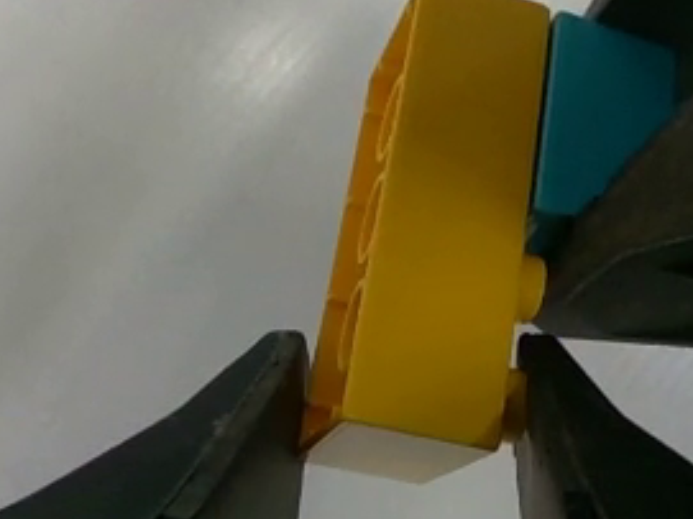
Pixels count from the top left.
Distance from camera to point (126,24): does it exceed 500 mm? no
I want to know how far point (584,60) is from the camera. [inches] 5.4 in
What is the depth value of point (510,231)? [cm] 12.6 cm
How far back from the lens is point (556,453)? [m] 0.098 m
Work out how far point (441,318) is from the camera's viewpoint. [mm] 120 mm
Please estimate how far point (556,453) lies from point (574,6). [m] 0.199 m
